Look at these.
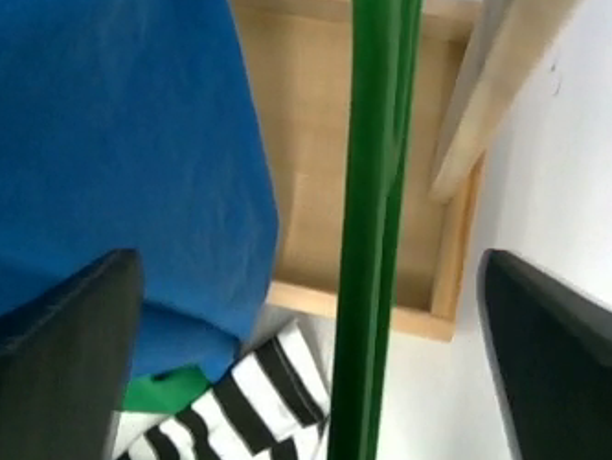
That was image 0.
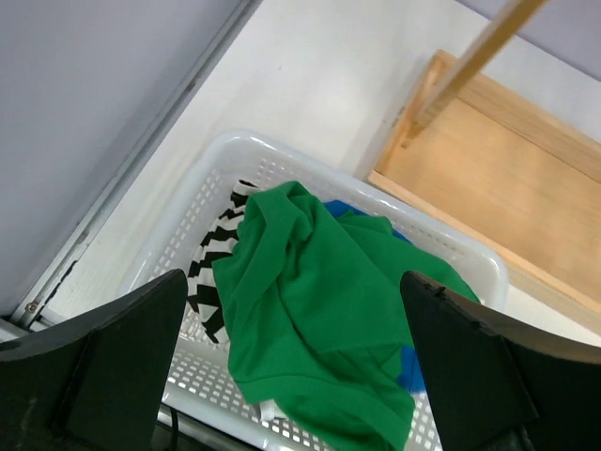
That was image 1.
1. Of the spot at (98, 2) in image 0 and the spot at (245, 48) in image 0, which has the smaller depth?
The spot at (98, 2) in image 0.
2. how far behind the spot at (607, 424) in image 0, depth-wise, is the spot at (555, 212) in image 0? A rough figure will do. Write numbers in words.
Eighteen inches.
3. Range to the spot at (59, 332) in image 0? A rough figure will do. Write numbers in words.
Four inches.
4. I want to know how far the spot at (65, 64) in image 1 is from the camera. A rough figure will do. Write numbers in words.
Thirteen inches.
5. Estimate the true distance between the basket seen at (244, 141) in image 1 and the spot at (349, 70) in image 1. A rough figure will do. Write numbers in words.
Ten inches.
